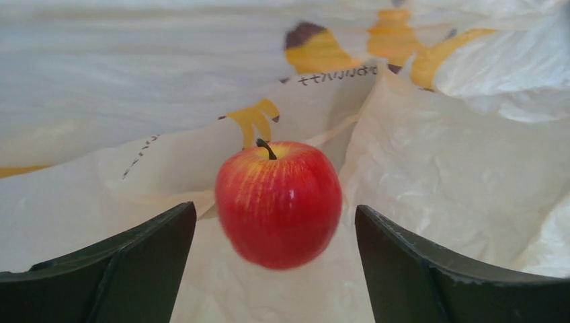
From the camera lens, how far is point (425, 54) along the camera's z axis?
0.307 m

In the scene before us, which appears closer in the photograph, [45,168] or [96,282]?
[96,282]

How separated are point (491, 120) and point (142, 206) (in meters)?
0.381

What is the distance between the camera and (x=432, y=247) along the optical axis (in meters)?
0.091

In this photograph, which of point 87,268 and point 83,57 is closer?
point 87,268

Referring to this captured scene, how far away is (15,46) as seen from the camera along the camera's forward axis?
0.310 m

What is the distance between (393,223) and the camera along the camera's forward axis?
11.6cm

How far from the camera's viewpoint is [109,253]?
82mm

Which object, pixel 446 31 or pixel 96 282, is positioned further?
pixel 446 31

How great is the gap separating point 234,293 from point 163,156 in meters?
0.166

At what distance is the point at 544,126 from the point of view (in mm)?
288

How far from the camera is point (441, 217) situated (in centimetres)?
29.1

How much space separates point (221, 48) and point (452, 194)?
291 mm

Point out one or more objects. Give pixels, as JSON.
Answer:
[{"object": "red apple", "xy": [279, 202]}]

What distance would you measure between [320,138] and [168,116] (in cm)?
17.1

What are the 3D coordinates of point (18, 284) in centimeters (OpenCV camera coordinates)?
(-4.9, 2.2, 5.1)

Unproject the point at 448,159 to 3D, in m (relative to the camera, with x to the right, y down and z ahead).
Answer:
(0.163, -0.004, 0.294)

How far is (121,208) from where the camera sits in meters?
0.317
